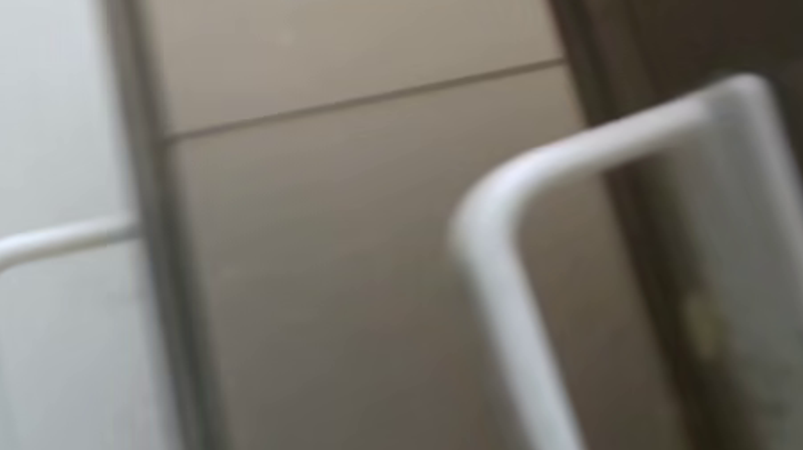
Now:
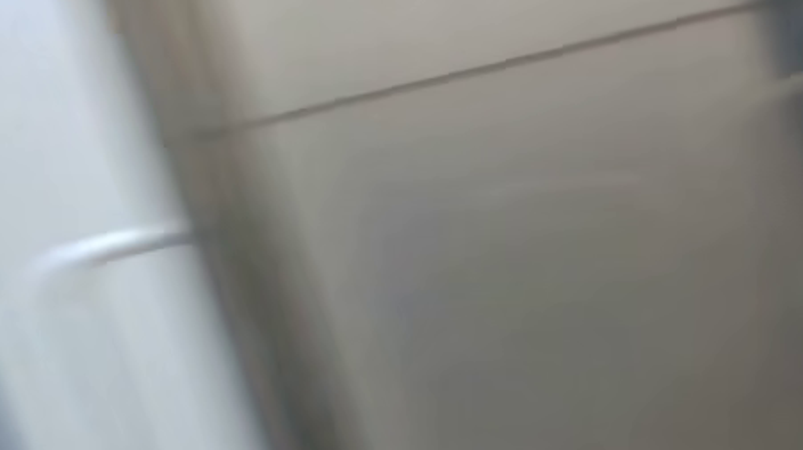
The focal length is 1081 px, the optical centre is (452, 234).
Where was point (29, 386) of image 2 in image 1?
out of view
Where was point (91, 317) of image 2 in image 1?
out of view
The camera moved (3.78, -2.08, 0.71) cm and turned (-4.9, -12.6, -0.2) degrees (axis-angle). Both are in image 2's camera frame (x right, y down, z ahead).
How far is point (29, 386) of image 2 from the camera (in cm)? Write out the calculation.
In image 1: out of view, so can't triangulate
Estimated depth ≈ 33.6 cm
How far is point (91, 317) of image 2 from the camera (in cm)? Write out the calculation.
In image 1: out of view, so can't triangulate
Estimated depth ≈ 33.3 cm
